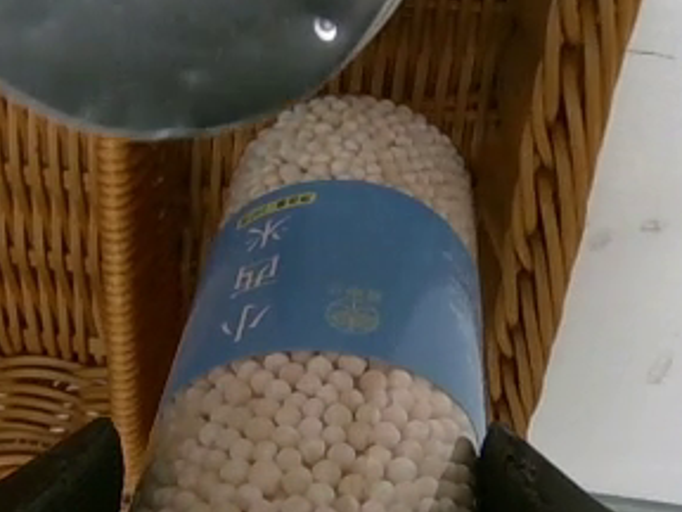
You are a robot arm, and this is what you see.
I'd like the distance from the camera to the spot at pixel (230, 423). 12.7 cm.
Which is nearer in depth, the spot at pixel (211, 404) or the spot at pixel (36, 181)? The spot at pixel (211, 404).
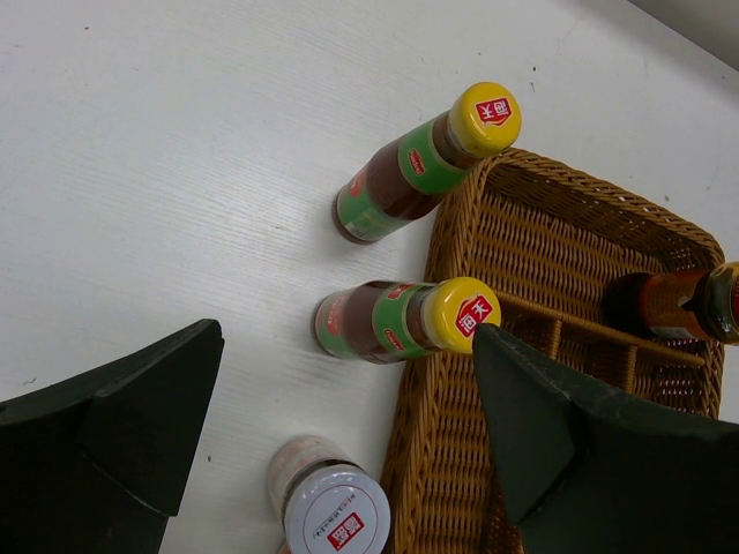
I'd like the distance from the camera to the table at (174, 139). 34.3 cm.
